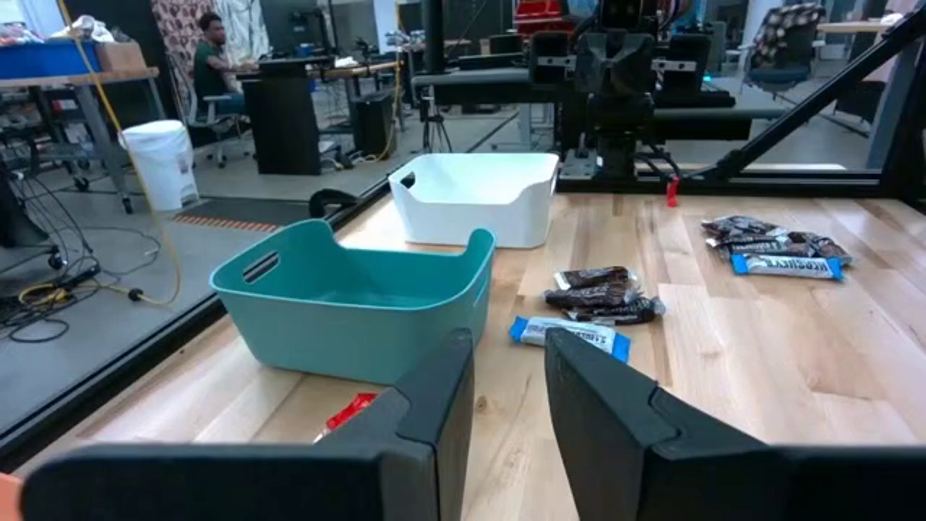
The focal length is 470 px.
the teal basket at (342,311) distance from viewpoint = 30.0 centimetres
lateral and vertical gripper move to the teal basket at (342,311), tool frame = Left by 9.1 centimetres / down by 7.5 centimetres
